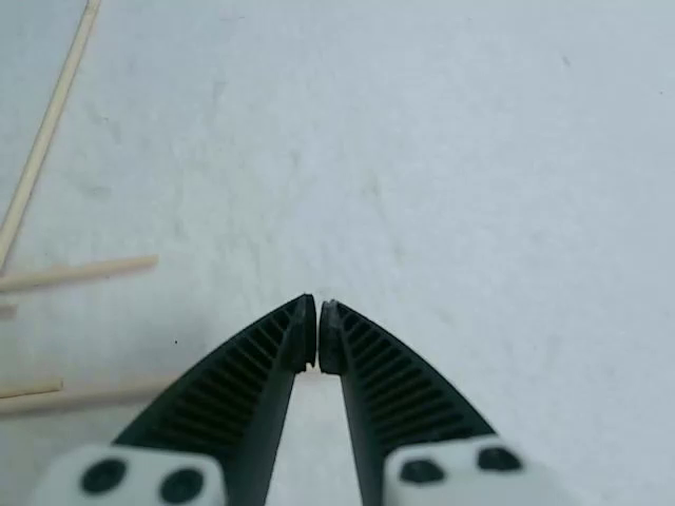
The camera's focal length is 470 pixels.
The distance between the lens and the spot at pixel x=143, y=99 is 24.0 centimetres.
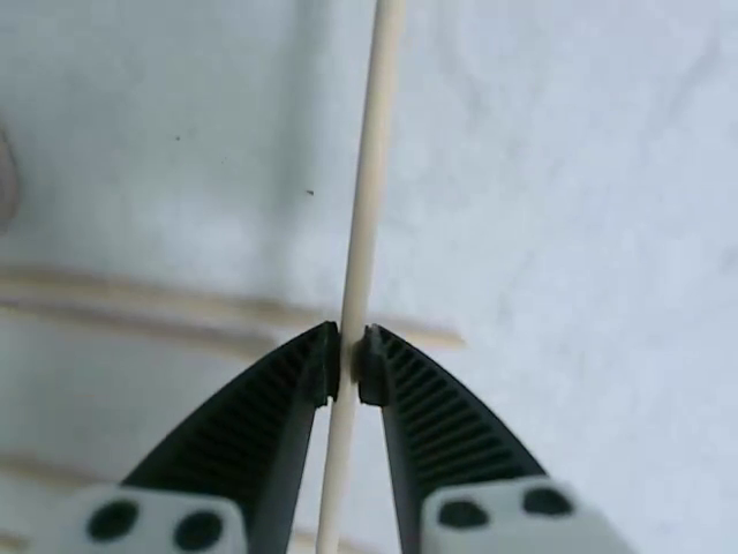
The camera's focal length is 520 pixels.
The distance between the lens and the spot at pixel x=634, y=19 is 12.0 centimetres.
